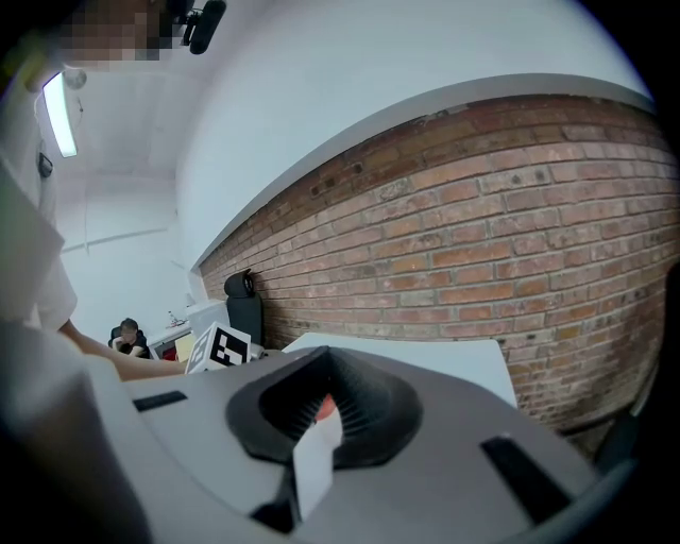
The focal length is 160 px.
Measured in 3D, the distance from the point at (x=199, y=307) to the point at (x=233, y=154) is 106 centimeters.
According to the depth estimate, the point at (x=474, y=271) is 36 centimeters from the camera.
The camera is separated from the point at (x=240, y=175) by 60 centimeters.
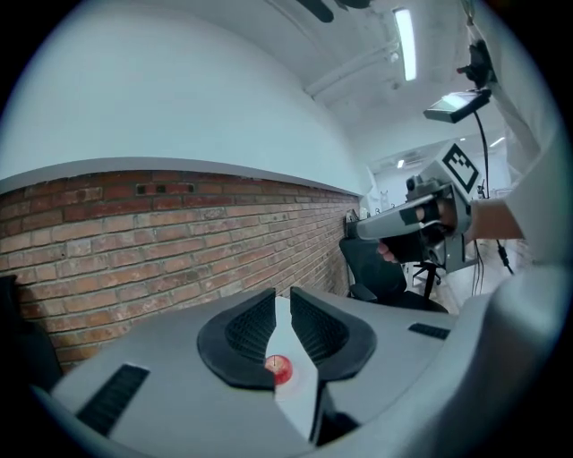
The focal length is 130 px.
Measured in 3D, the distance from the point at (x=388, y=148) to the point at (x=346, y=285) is 280 centimeters.
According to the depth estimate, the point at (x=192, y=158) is 36 centimeters from the camera.
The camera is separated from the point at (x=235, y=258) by 57 centimeters.
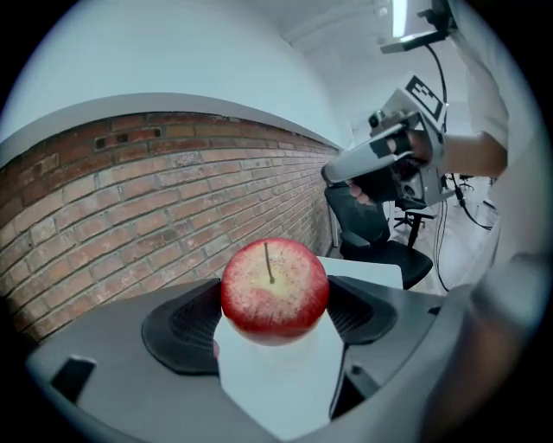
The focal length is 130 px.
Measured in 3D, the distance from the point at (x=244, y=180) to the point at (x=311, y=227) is 77 centimeters.
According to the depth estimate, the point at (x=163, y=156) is 32 centimeters from the camera.
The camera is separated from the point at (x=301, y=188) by 102 centimeters.
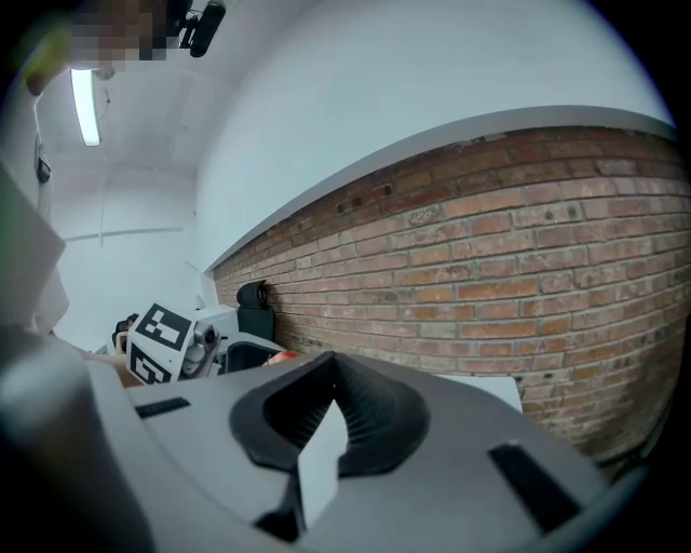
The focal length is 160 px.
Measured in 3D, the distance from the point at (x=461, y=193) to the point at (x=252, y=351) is 57 centimeters.
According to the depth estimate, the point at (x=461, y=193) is 35 centimeters from the camera.
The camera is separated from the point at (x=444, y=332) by 43 centimeters.
